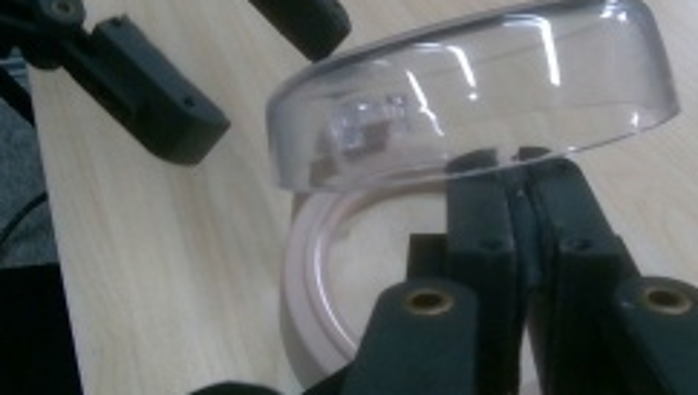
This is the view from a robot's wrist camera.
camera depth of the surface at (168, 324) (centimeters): 23.3
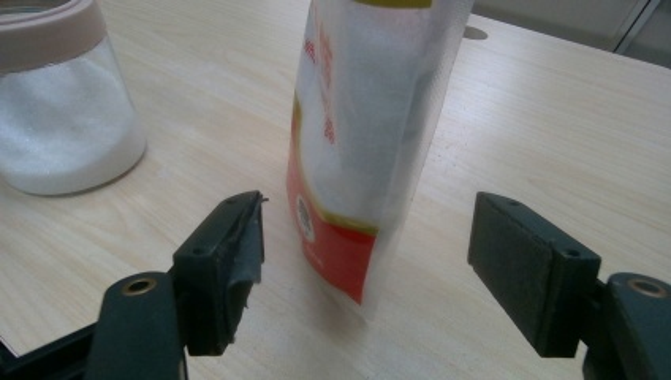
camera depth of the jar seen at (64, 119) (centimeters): 17.0
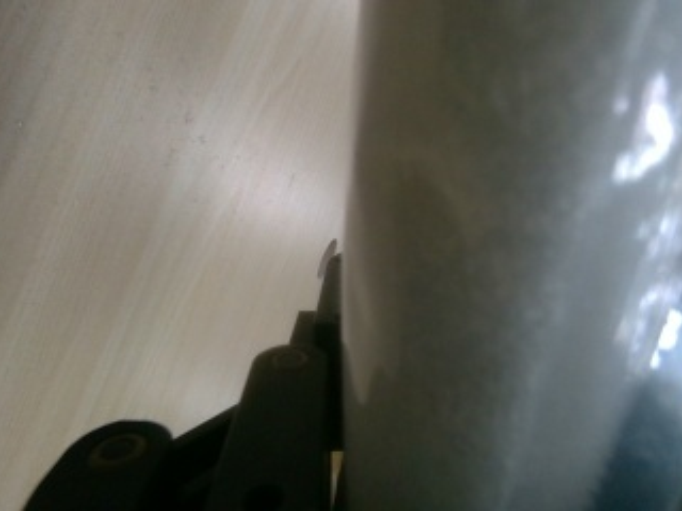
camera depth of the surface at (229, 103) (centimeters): 22.7
